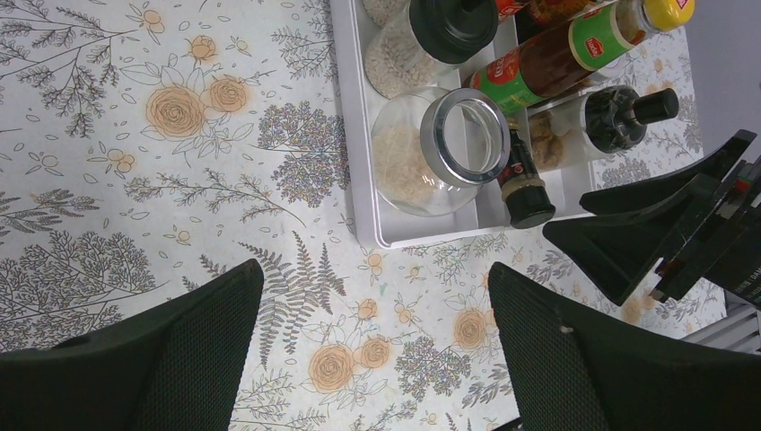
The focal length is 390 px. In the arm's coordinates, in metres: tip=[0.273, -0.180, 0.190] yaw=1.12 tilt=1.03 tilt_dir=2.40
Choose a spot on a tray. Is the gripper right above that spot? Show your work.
Tray: at (403, 224)
Where the gripper would land: (281, 261)
Gap right in the picture ≈ 0.111 m
Gap up in the picture ≈ 0.035 m
Picture right, in the arm's axes = (cos(yaw), sin(yaw)) = (cos(1.12), sin(1.12)) = (0.436, 0.900)
Picture up, in the arm's axes = (-sin(yaw), cos(yaw)) = (-0.900, 0.436)
Move = gap right · picture right + gap up · picture up = 0.111 · (0.436, 0.900) + 0.035 · (-0.900, 0.436) = (0.017, 0.115) m
New position = tip + move = (0.273, -0.180) + (0.017, 0.115) = (0.290, -0.065) m
Length of the move = √(0.017² + 0.115²) = 0.116 m
Lined up (within 0.02 m)? 0.116 ≥ 0.02, so no
